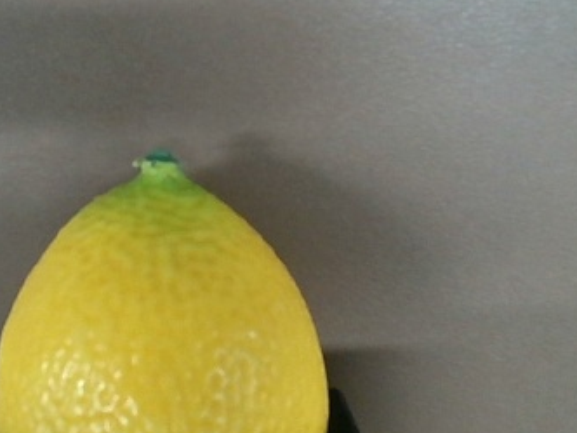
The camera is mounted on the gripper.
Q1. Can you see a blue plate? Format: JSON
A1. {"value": false}

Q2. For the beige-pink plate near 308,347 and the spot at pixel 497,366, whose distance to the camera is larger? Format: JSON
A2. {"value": null}

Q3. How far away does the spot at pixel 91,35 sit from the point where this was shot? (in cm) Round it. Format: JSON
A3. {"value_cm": 14}

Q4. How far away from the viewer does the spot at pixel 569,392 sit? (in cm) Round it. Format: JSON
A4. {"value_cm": 17}

